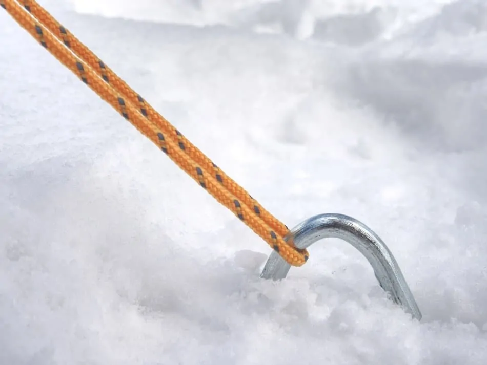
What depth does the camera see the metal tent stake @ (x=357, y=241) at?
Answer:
approx. 192 mm
